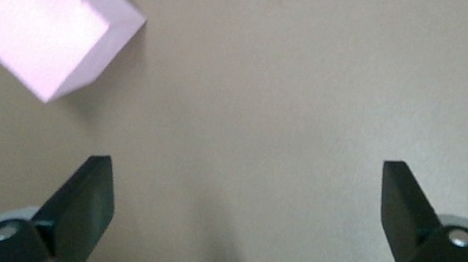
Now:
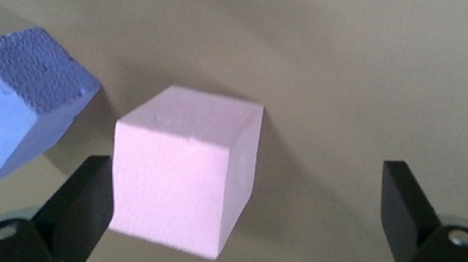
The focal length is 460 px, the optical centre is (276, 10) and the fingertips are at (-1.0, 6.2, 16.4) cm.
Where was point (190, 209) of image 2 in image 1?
[49, 55]
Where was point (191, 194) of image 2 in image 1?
[58, 43]
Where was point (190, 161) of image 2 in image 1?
[74, 18]
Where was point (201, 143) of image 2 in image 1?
[91, 10]
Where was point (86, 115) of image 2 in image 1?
out of view
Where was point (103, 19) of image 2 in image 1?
out of view
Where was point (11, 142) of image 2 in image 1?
out of view
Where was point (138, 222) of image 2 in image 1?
[0, 41]
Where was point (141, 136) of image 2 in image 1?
out of view
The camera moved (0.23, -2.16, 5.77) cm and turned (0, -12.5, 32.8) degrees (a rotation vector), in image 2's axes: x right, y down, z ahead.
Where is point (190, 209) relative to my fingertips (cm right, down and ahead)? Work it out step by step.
In image 1: (49, 55)
Lens distortion: small
Corrected for the turn = (49, 55) rotated by (0, 12.5, -32.8) degrees = (213, 133)
Parallax in y = 133 - 209 = -76 px
Pixels from centre = 133 - 10 = 123 px
Depth = (focal length × move down - pixels from centre × move ahead) / parallax = (460 × (-2.16) - 123 × 5.77) / (-76) = (-993.6 - 709.71) / (-76) = -1703.31 / (-76) = 22.4 cm
Right of the camera = (x - centre x) × depth / focal length = (190 - 276) × 22.4 / 460 = -4.2 cm
Down from the camera = (y - centre y) × depth / focal length = (209 - 10) × 22.4 / 460 = 9.7 cm
From the fingertips = (right, down, depth) - fingertips = (-4.2, 9.7, 22.4) - (-1.0, 6.2, 16.4) = (-3.2, 3.5, 6.0) cm
Between the fingers? no
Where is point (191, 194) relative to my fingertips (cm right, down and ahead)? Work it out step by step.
In image 1: (58, 43)
Lens distortion: small
Corrected for the turn = (58, 43) rotated by (0, 12.5, -32.8) degrees = (214, 119)
Parallax in y = 119 - 194 = -75 px
Pixels from centre = 119 - 10 = 109 px
Depth = (focal length × move down - pixels from centre × move ahead) / parallax = (460 × (-2.16) - 109 × 5.77) / (-75) = (-993.6 - 628.93) / (-75) = -1622.53 / (-75) = 21.6 cm
Right of the camera = (x - centre x) × depth / focal length = (191 - 276) × 21.6 / 460 = -4.0 cm
Down from the camera = (y - centre y) × depth / focal length = (194 - 10) × 21.6 / 460 = 8.6 cm
From the fingertips = (right, down, depth) - fingertips = (-4.0, 8.6, 21.6) - (-1.0, 6.2, 16.4) = (-3.0, 2.4, 5.2) cm
Between the fingers? no
